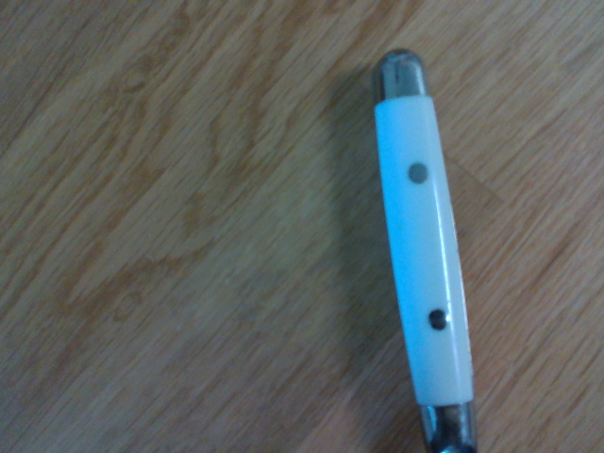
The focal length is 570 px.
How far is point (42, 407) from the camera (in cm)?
15.1
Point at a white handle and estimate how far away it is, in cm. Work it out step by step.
Location: (420, 222)
Edges: (402, 96), (445, 404)
Size in pixels = sqrt((445 - 402)^2 + (404 - 96)^2) = 311 px
True size: about 7.2 cm
Distance = focal length * true size / size in pixels = 570 * 7.2 / 311 = 13.2 cm
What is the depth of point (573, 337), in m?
0.148
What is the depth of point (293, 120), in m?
0.156
